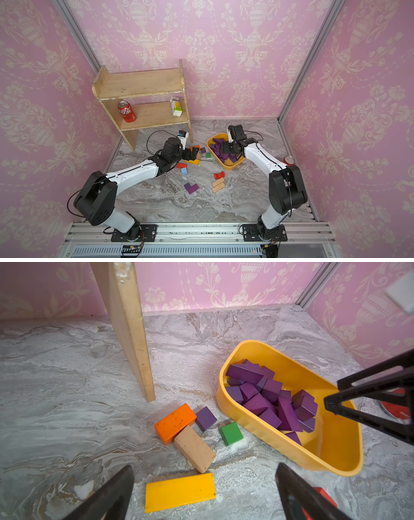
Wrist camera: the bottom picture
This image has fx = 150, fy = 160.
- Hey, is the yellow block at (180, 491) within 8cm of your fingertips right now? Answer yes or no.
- no
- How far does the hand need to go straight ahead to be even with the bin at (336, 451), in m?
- 0.112m
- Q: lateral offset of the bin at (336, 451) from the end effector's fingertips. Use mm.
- right: 223mm
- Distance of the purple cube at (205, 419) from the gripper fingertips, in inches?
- 6.0in
